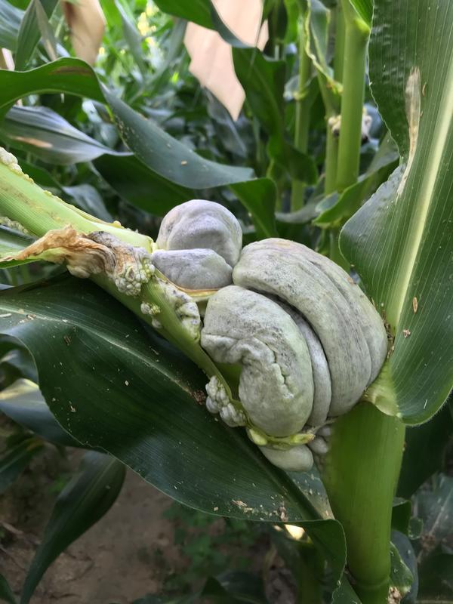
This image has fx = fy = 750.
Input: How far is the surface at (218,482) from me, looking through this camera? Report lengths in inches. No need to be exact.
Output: 11 in.
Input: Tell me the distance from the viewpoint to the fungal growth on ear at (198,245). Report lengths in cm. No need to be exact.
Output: 27 cm.
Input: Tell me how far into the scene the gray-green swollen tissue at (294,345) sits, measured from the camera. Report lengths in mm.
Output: 252 mm from the camera.
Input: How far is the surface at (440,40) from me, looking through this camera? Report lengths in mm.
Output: The surface at (440,40) sits about 276 mm away.
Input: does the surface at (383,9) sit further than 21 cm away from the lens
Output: yes
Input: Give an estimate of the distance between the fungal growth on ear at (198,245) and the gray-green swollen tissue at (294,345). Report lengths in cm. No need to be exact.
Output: Estimated: 5 cm.
